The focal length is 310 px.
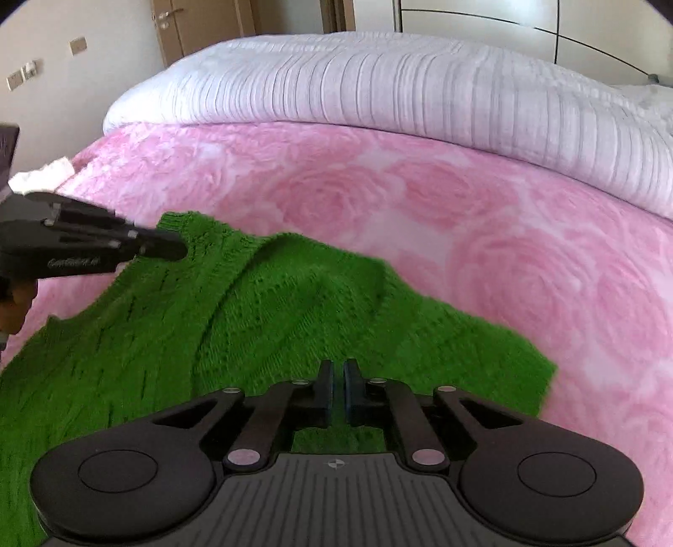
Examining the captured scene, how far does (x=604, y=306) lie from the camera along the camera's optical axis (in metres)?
0.167

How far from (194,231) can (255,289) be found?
10.6cm

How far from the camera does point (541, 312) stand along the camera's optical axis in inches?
6.89

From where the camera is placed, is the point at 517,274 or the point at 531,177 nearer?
the point at 517,274

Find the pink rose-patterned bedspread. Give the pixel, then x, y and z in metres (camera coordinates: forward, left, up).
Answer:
(483, 235), at (0.227, -0.118, 0.047)

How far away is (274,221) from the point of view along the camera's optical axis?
0.265 meters

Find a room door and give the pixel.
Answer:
(168, 30)

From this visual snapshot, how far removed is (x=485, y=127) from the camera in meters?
0.292

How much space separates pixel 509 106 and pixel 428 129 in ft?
0.348

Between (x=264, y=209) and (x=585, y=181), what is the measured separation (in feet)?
1.179

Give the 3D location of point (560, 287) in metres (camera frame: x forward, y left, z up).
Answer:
(0.184, -0.163, 0.004)

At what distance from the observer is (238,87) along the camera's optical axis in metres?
0.426

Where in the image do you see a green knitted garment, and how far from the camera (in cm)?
(261, 319), 17.0 cm

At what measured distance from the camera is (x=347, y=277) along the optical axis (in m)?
0.181

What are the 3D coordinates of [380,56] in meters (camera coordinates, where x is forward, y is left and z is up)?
(0.330, -0.060, 0.320)

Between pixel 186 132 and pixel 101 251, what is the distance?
0.470m

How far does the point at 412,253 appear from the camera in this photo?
0.733ft

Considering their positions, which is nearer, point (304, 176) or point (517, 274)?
point (517, 274)

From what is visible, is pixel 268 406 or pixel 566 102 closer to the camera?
pixel 268 406

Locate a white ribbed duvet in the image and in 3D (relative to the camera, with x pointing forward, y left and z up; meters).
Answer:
[420,100], at (0.313, -0.101, 0.230)

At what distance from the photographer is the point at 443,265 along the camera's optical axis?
21.2cm
